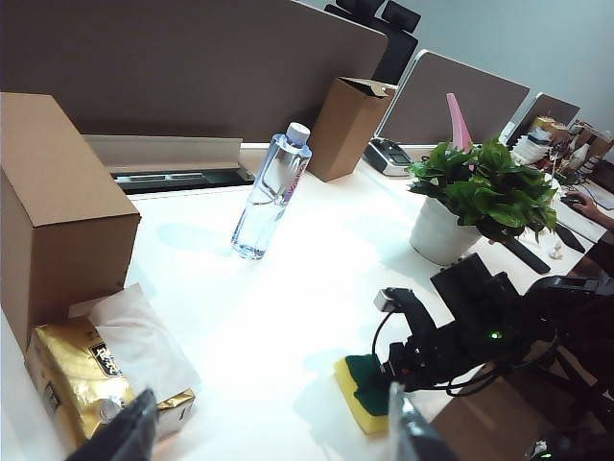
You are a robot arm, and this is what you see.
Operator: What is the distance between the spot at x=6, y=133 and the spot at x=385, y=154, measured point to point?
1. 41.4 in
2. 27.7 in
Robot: 1. 41.4 in
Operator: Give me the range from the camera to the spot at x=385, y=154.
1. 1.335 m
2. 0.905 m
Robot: 1. 1.335 m
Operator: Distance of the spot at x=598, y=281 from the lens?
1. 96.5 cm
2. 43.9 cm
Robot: 2. 43.9 cm
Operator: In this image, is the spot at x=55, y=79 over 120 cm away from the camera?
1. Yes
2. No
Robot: 2. No
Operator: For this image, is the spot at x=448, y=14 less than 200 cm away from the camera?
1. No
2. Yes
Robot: 1. No
